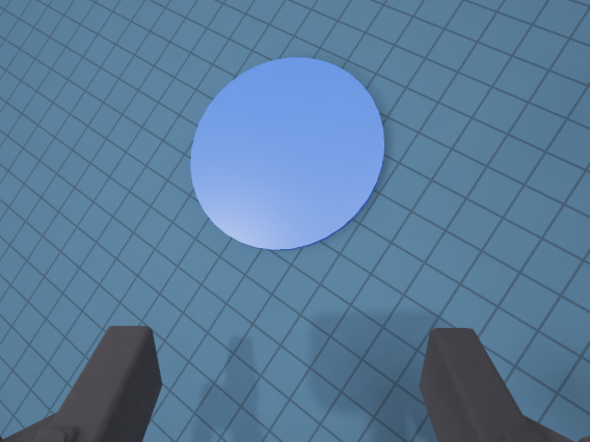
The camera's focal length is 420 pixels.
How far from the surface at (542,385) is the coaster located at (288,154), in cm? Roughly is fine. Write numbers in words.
fifteen centimetres
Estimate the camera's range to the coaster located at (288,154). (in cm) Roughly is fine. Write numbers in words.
twenty-one centimetres
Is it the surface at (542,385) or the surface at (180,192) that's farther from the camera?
the surface at (180,192)
